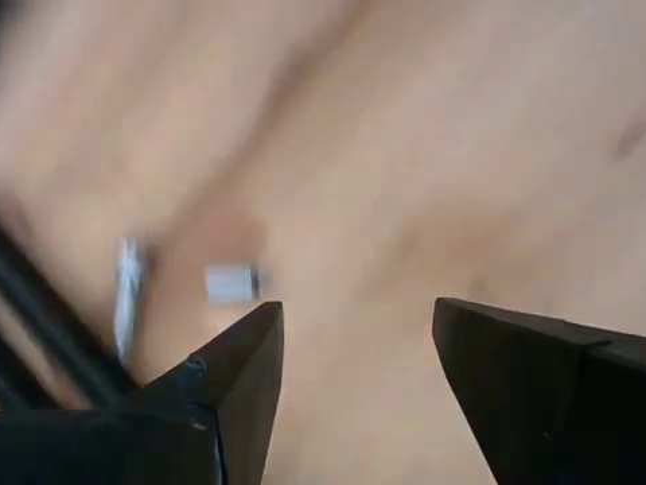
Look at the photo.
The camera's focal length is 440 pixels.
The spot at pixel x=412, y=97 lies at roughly 0.220 metres from the camera.
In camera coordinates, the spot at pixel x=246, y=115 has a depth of 0.243 metres.
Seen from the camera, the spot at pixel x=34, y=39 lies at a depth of 0.279 metres.
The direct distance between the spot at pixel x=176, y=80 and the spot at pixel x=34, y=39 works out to 0.111 metres.
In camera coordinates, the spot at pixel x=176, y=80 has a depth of 0.253 metres.
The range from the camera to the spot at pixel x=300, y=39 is 0.234 metres.
